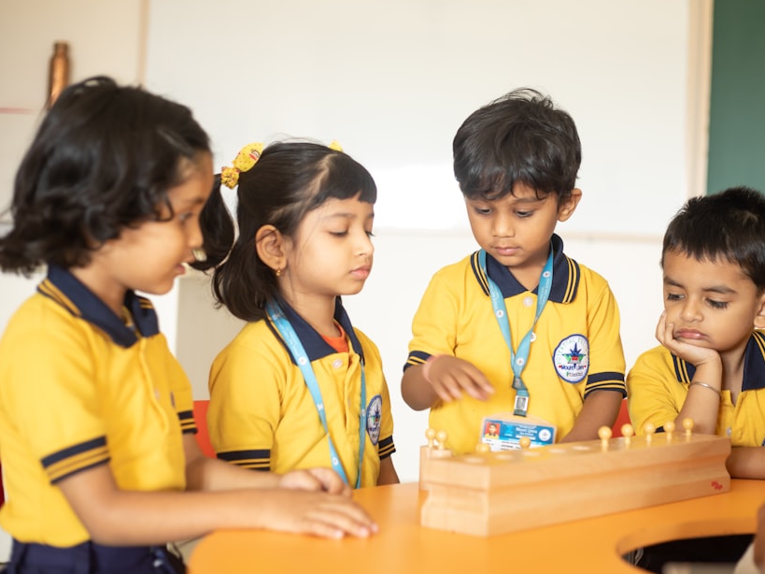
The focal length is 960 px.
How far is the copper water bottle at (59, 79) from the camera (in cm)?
407.4
